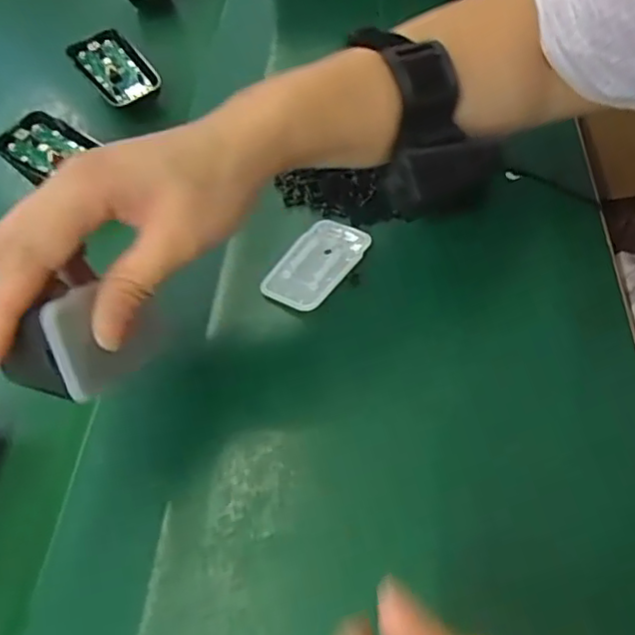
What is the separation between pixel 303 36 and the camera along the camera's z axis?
0.547 m

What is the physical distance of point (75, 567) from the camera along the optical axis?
12.20 inches

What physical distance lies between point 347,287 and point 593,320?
0.156m

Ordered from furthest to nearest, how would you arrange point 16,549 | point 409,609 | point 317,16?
point 317,16, point 16,549, point 409,609

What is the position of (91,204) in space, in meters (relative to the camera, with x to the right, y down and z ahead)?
(-0.085, -0.045, 0.253)

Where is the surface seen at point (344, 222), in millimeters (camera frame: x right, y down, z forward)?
(22, -64, 398)

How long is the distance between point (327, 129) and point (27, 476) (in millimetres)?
236

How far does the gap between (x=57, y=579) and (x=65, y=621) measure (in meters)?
0.019

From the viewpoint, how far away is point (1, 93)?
0.791m

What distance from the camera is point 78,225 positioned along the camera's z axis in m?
0.254

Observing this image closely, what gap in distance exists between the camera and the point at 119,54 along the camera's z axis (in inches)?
19.42

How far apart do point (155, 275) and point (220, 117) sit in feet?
0.248

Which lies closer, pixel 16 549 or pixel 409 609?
pixel 409 609

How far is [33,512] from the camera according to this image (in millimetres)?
333

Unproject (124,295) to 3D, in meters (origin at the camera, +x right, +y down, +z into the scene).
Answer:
(-0.078, -0.010, 0.269)

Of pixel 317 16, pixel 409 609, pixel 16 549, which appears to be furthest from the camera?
pixel 317 16

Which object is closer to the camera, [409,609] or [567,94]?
[409,609]

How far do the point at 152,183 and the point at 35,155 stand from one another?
216mm

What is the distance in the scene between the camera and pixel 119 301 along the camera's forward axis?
0.881ft

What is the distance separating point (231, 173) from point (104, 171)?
4.9cm

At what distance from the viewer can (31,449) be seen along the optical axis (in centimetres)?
34.6

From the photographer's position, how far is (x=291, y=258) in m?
0.386
